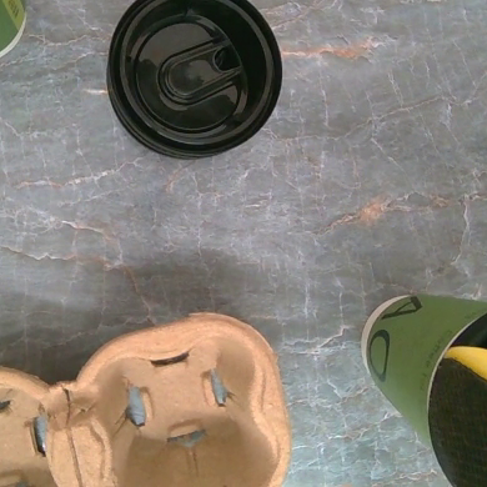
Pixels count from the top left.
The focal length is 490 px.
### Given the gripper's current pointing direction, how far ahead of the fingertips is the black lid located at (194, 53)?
Something like 8.0 inches.

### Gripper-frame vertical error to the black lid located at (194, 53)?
Shift 0.9 inches up.

